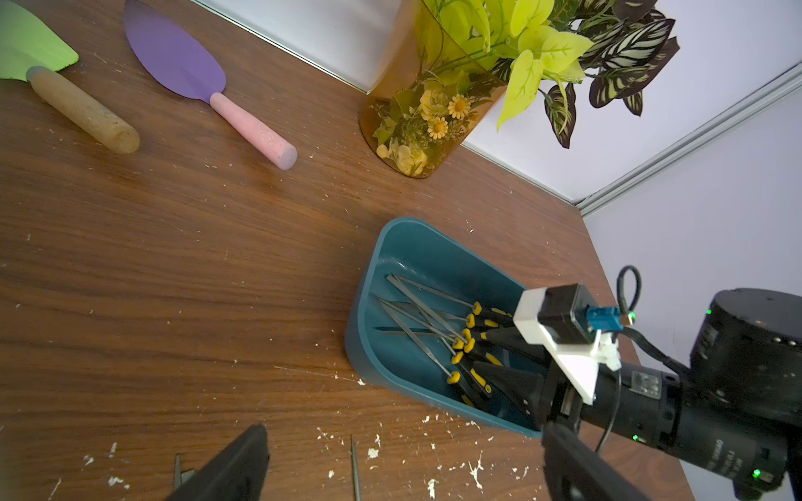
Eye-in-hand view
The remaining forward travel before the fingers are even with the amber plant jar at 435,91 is 12.7 in.
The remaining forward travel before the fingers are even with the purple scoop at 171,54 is 11.7 in.
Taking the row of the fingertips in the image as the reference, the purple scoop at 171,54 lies above it.
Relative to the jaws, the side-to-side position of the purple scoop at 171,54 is 9.5 in to the left.
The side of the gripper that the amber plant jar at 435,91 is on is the right.
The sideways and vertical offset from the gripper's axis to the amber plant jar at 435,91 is 1.6 in to the right and 4.6 in up.
